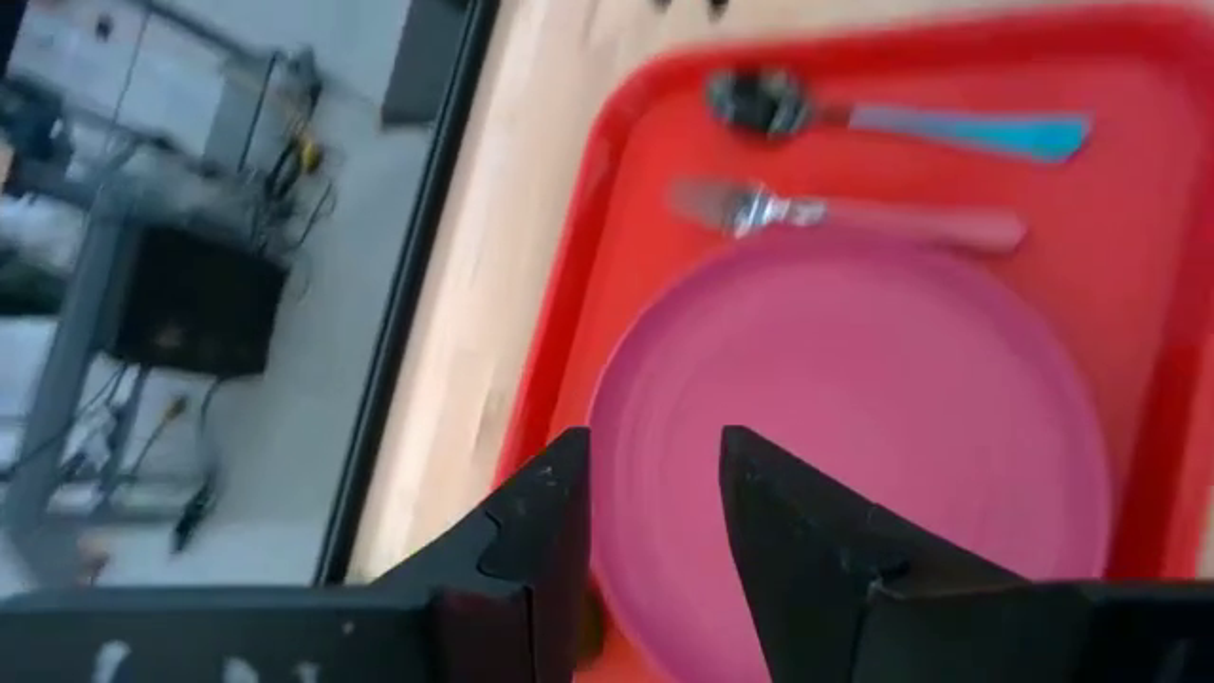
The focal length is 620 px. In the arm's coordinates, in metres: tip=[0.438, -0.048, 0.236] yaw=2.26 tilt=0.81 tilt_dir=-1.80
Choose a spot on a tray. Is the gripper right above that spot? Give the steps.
Tray: pixel (1110, 268)
Spot straight below the gripper: (893, 493)
Error right in the image: about 0.101 m
Error up in the image: about 0.096 m
Image right, in the arm's axes = (cos(yaw), sin(yaw)) = (cos(2.26), sin(2.26)) = (-0.636, 0.772)
Image up, in the arm's axes = (-sin(yaw), cos(yaw)) = (-0.772, -0.636)
Move = error right * image right + error up * image up = 0.101 * (-0.636, 0.772) + 0.096 * (-0.772, -0.636) = (-0.138, 0.017) m
New position = tip + move = (0.438, -0.048) + (-0.138, 0.017) = (0.300, -0.031) m
Length of the move = sqrt((-0.138)^2 + 0.017^2) = 0.139 m
Lined up (within 0.02 m)? 0.139 >= 0.02, so no
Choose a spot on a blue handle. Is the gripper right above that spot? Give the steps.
Blue handle: pixel (1044, 139)
Spot straight below the gripper: (893, 493)
Error right in the image: about 0.086 m
Error up in the image: about 0.165 m
Image right, in the arm's axes = (cos(yaw), sin(yaw)) = (cos(2.26), sin(2.26)) = (-0.636, 0.772)
Image up, in the arm's axes = (-sin(yaw), cos(yaw)) = (-0.772, -0.636)
Move = error right * image right + error up * image up = 0.086 * (-0.636, 0.772) + 0.165 * (-0.772, -0.636) = (-0.182, -0.039) m
New position = tip + move = (0.438, -0.048) + (-0.182, -0.039) = (0.256, -0.087) m
Length of the move = sqrt((-0.182)^2 + (-0.039)^2) = 0.186 m
Lined up (within 0.02 m)? 0.186 >= 0.02, so no
